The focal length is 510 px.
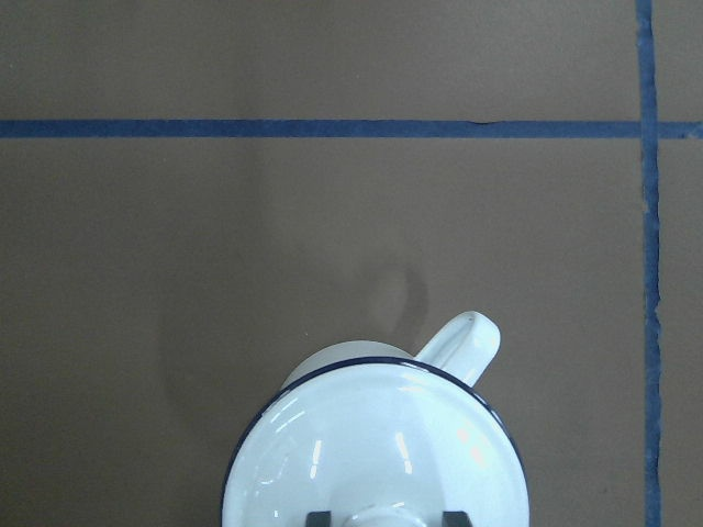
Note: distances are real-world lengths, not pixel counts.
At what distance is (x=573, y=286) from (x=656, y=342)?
0.058 m

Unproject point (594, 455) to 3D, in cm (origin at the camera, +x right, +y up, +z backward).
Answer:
(13.8, -10.7, -28.8)

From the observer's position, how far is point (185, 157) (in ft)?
0.921

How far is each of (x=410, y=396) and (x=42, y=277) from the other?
21.8 centimetres

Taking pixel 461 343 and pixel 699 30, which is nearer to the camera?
pixel 461 343

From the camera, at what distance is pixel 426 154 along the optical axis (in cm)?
28.6

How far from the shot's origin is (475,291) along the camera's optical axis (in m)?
0.286

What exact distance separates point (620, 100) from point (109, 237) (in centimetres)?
29.7

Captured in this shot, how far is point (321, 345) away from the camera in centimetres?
28.3

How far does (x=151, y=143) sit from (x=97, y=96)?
39 millimetres

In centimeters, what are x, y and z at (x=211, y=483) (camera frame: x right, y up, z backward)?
(-7.7, -12.0, -28.0)

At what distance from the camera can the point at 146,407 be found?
27.9 cm

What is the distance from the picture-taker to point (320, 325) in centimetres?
28.3

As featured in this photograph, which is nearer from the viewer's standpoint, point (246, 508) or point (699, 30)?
point (246, 508)

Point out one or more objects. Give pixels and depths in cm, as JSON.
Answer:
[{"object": "white knobbed lid", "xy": [374, 439], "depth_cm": 17.0}]

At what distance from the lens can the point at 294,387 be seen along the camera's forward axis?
7.06 inches

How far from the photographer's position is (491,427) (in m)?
0.178
